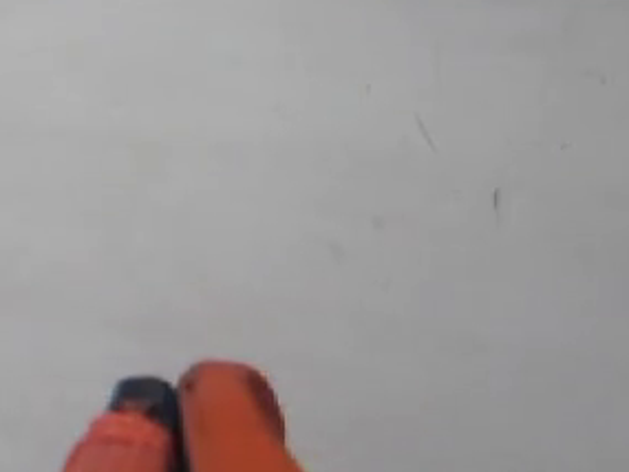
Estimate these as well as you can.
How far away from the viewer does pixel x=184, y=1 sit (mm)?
~697 millimetres
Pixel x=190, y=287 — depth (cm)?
~52.0 centimetres
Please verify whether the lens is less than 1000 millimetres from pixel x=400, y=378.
Yes
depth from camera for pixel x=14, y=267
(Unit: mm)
~535 millimetres
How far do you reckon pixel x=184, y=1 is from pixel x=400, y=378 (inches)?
~12.9 inches
